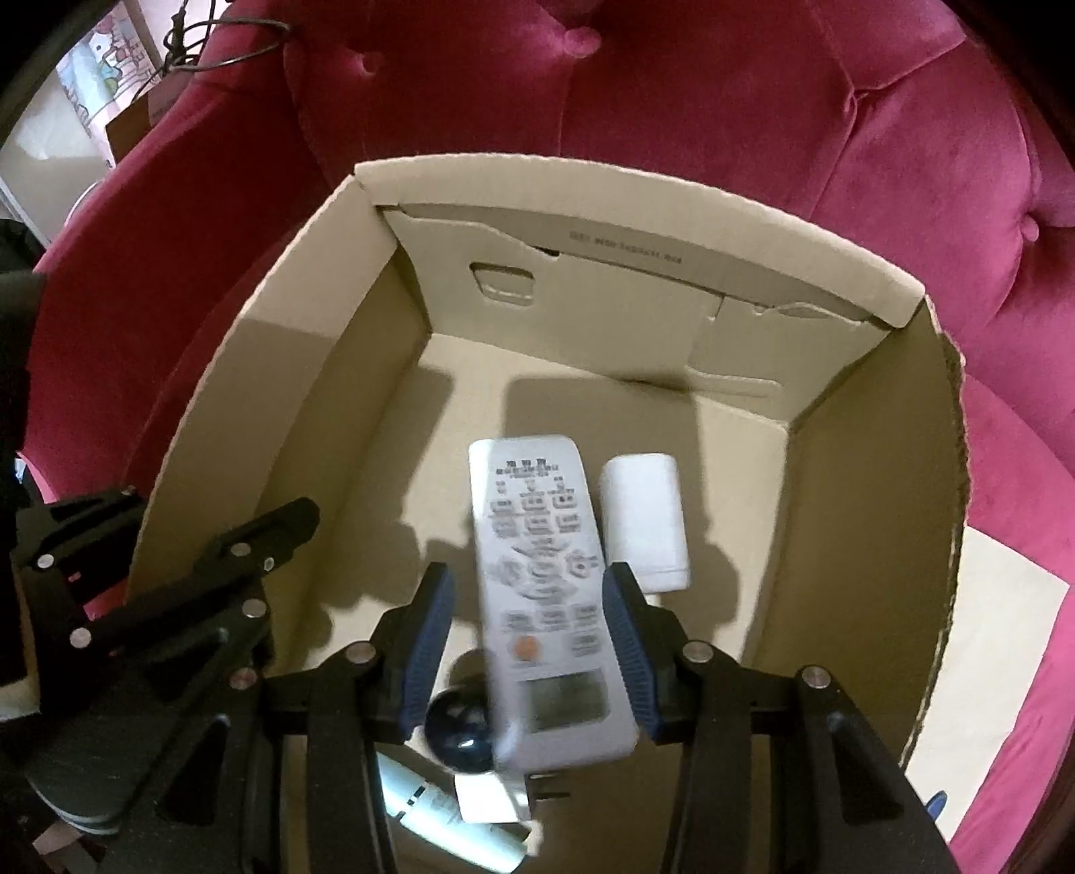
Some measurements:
(1) If you scanned the image starting at its right edge, which would you reach last, the white tube or the white block near (645, 518)?
Solution: the white tube
(2) Cropping in from just one edge, from which edge, bottom or top, would the white tube survive longer than the white remote control?
Solution: top
(3) With x increasing to the right across the image, is the x-coordinate of the white tube less than that of the white block near (645, 518)?
Solution: yes
